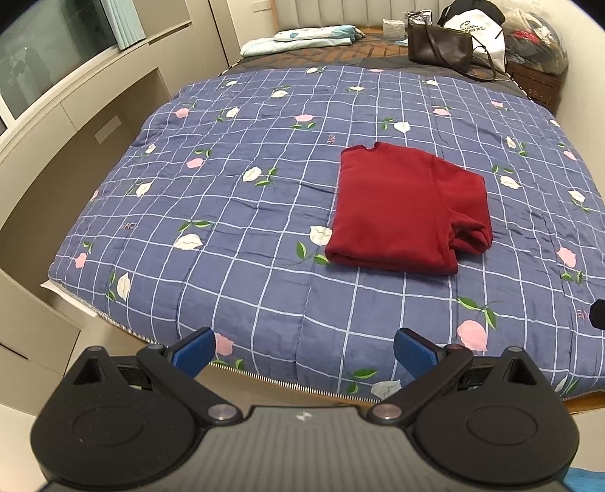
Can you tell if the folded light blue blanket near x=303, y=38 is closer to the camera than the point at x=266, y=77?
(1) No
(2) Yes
1
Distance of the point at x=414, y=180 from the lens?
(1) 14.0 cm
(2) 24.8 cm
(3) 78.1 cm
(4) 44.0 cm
4
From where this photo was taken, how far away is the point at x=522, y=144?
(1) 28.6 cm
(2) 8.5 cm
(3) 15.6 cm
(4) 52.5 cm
4
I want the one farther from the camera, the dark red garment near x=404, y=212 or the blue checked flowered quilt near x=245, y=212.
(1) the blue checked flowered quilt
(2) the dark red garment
1
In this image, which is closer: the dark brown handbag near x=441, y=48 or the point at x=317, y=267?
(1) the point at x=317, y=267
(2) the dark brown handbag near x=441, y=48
1
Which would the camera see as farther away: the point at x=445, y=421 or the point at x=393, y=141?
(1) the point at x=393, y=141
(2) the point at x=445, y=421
1
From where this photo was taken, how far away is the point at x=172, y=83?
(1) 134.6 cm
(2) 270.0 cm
1
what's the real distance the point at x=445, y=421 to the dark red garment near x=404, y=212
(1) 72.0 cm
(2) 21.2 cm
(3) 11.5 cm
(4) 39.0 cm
4
